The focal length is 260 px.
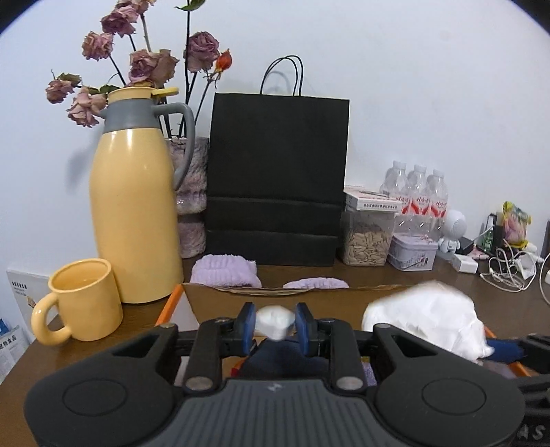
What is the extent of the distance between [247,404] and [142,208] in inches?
12.63

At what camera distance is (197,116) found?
49.4 cm

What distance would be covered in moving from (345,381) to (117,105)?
1.279ft

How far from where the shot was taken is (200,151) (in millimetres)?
441

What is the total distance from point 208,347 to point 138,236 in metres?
0.291

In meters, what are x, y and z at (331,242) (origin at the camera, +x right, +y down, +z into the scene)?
(0.108, -0.010, 0.492)

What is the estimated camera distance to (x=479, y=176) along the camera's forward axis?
0.566 m

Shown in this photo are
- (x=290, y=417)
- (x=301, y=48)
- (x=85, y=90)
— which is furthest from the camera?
(x=301, y=48)

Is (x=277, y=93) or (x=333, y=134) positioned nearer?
(x=333, y=134)

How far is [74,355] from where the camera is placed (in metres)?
0.219

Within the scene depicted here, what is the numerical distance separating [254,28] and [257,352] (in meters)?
0.632

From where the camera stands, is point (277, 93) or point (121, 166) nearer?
point (121, 166)

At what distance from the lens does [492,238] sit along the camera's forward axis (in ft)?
1.915

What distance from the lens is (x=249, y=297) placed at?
0.936 ft

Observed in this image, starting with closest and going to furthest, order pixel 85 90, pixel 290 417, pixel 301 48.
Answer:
pixel 290 417, pixel 85 90, pixel 301 48

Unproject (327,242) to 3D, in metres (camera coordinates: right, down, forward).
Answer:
(0.100, -0.012, 0.491)

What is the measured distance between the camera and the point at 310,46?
17.59 inches

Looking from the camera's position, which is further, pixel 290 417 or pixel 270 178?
pixel 270 178

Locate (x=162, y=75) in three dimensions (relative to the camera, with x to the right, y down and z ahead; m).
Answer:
(-0.180, -0.274, 0.307)

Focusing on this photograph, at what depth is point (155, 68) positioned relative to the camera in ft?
0.958

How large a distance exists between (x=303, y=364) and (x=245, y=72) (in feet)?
1.865

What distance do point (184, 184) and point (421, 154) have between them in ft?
1.854

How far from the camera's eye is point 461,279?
46.9 cm
